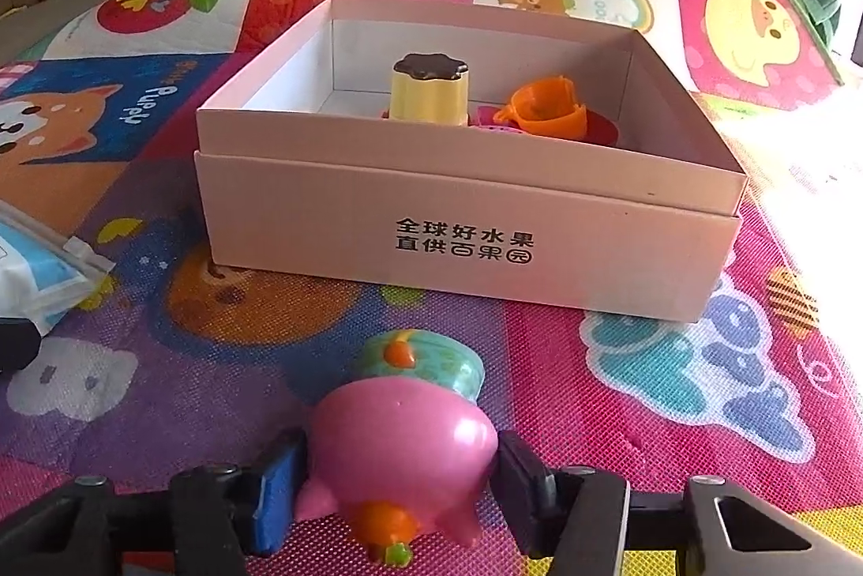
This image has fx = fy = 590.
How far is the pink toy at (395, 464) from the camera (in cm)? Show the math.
Real span ~ 3.9 cm
Endpoints: (377, 558), (413, 378)
Apparent span = sqrt((413 - 377)**2 + (558 - 378)**2) = 184 px
Depth = focal length * real span / apparent span = 590 * 3.9 / 184 = 12.5 cm
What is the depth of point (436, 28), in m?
0.338
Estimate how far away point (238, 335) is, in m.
0.207
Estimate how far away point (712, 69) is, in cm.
46.3
